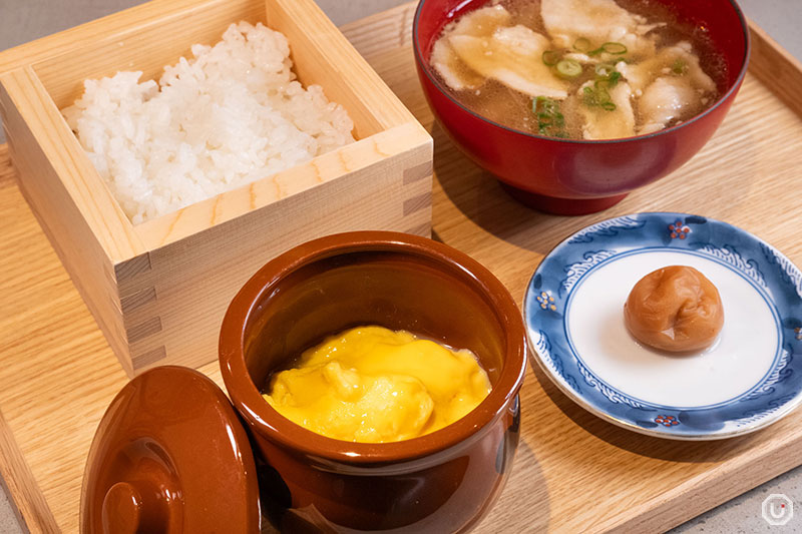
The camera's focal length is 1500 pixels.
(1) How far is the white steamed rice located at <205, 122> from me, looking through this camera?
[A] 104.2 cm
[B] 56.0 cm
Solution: B
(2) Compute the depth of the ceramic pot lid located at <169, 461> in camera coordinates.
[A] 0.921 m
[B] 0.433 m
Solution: B
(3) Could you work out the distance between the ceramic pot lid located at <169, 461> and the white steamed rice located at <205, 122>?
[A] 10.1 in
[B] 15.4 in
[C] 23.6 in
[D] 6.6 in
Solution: D
